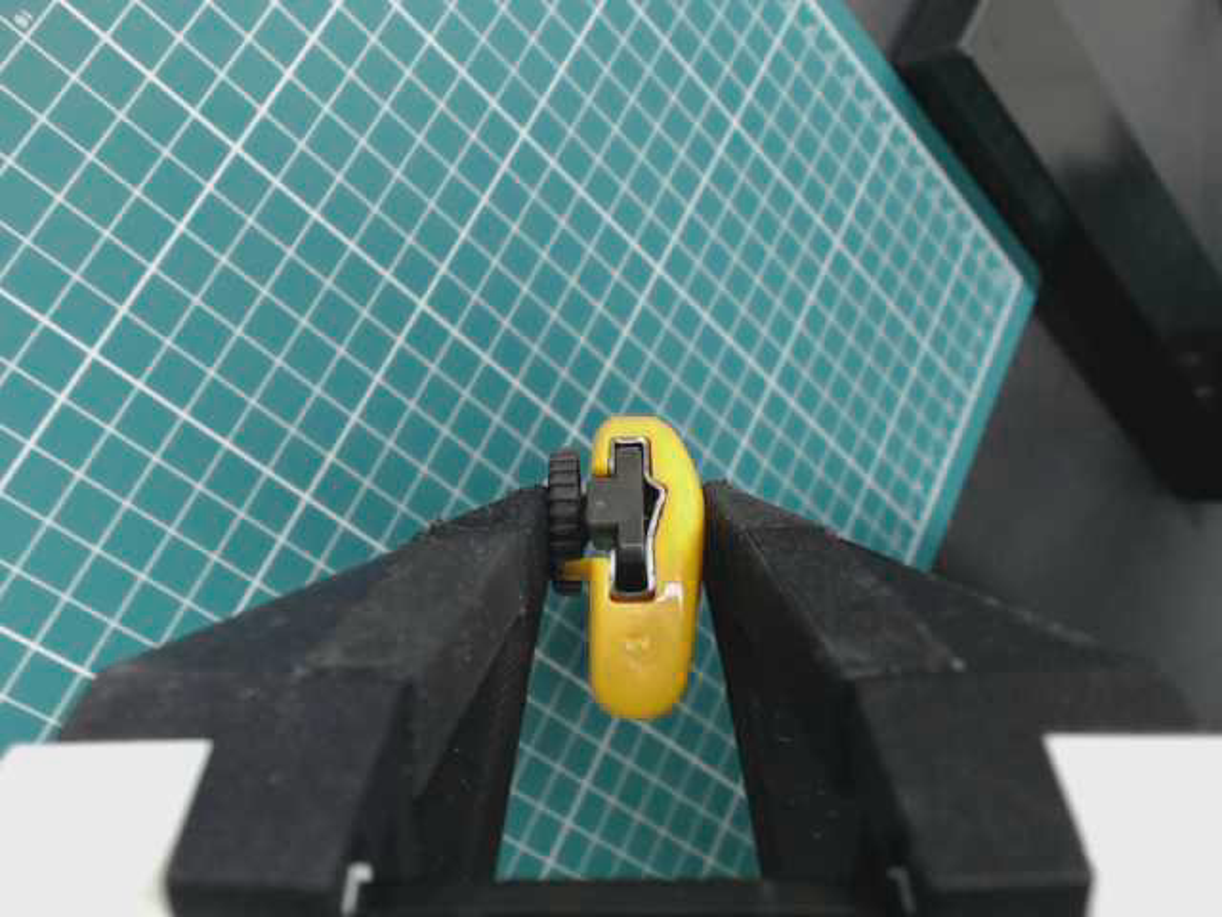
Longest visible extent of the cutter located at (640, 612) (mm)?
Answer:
36 millimetres
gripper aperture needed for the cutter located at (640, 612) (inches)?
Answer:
0.6 inches
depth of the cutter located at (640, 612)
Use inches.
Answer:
5.4 inches
